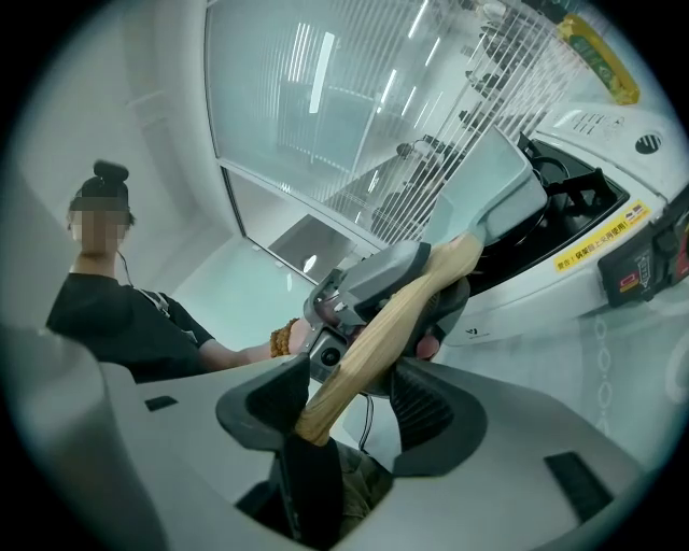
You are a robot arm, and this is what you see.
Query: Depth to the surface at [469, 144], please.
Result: 342 mm
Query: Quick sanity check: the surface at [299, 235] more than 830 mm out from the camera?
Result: yep
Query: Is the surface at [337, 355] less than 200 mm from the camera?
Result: yep
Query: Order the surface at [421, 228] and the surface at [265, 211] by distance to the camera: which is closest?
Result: the surface at [421, 228]
